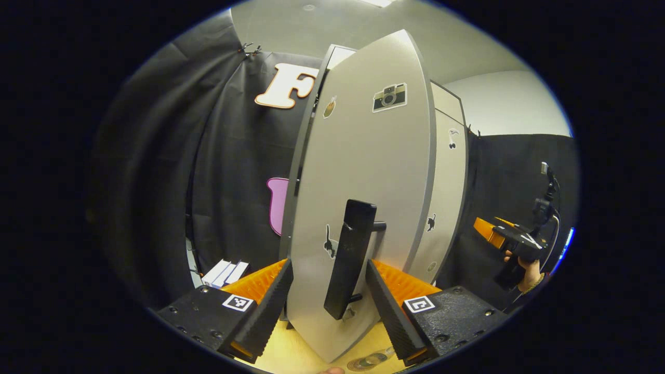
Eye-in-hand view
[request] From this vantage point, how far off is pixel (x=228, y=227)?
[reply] 23.8 in
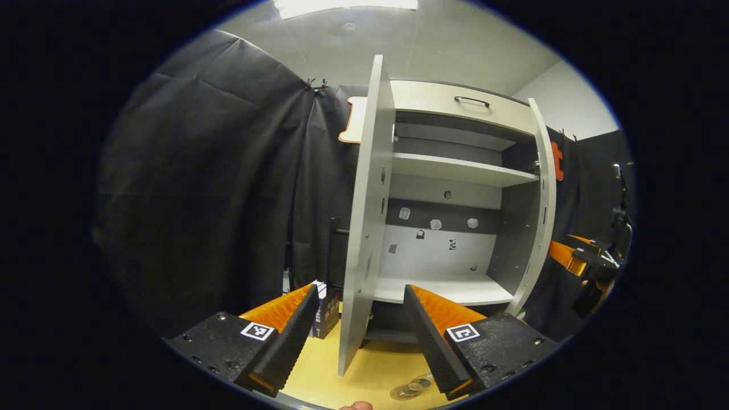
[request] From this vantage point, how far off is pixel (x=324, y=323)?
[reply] 22.0 in
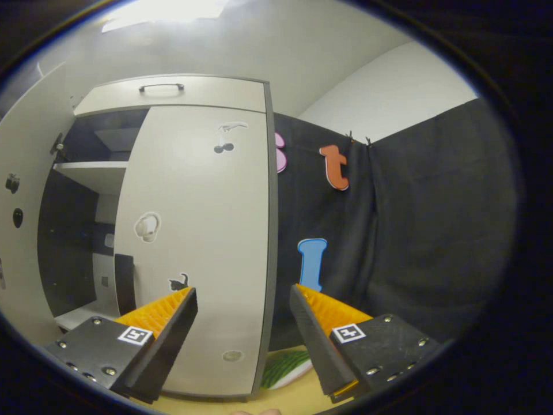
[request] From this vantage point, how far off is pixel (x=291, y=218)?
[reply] 29.8 in
